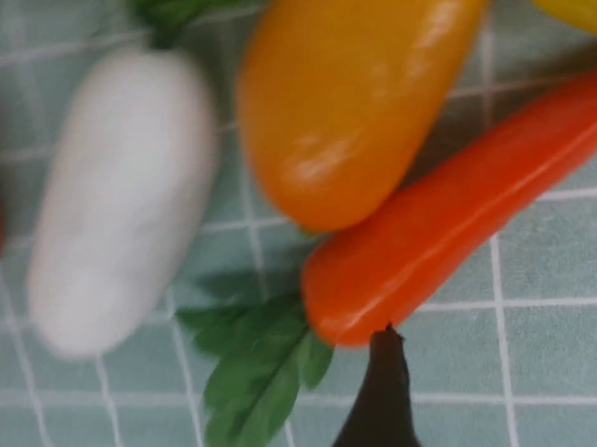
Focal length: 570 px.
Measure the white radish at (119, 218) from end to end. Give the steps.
Real size ≈ 12.8 cm
Opposite edges: (81, 358), (166, 51)
Size in the image = √((166 − 81)² + (358 − 51)²) = 319 px
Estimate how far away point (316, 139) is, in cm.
17.4
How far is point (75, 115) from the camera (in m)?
0.21
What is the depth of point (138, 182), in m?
0.20
